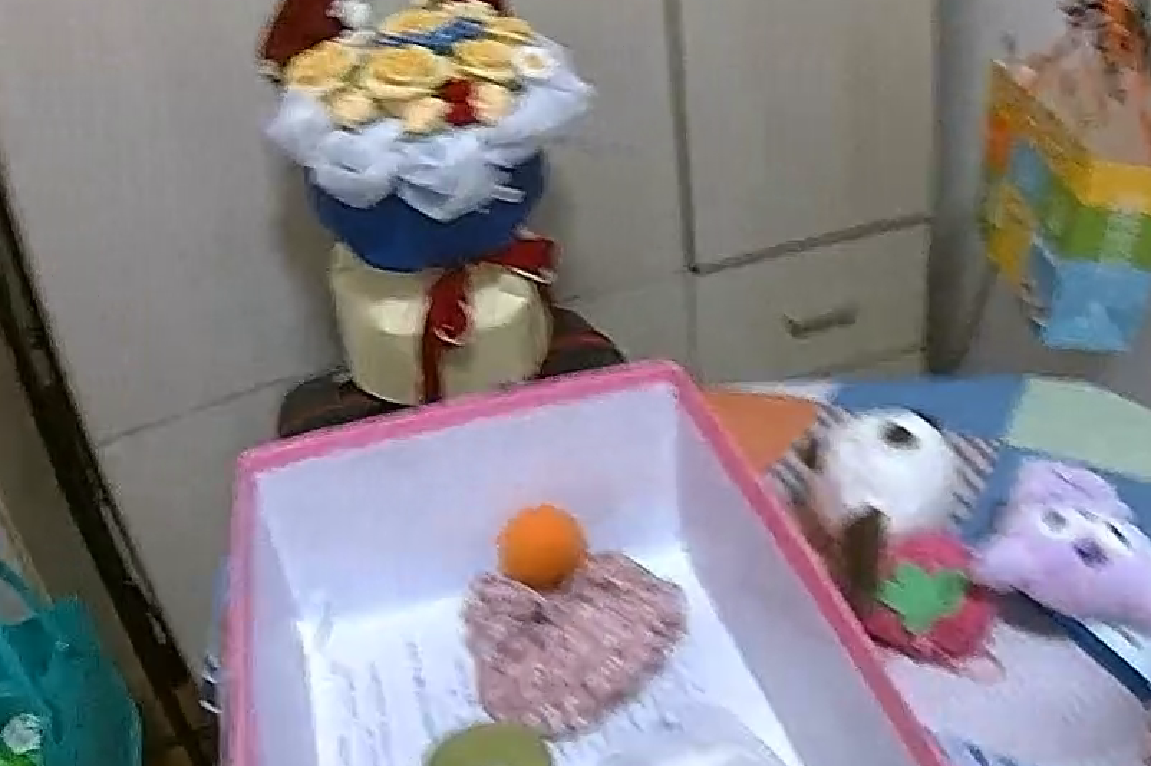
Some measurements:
Switching this landscape shot to portrait by rotating it 90 degrees to the right, is the panda plush near column 884, row 462 below or above the flower bouquet?
(a) above
(b) below
b
After spinning the image half a turn, is the colourful bag near column 1078, row 233 on the left-hand side?
(a) yes
(b) no
a
If objects were handed over in order from the top of the image to the bottom, which of the purple plush near column 1092, row 555 or the flower bouquet would be handed over first?
(a) the purple plush
(b) the flower bouquet
b
Would the camera flash's light be weaker by the time it reached the flower bouquet than at the purple plush near column 1092, row 555?
(a) yes
(b) no
a
Of the panda plush near column 884, row 462 and the orange ball, how many sit further right in the photo than the orange ball: one or none?
(a) none
(b) one
b
Hit the purple plush near column 1092, row 555 from its right side, as seen in the image: would it move toward the picture's middle?
(a) no
(b) yes
b
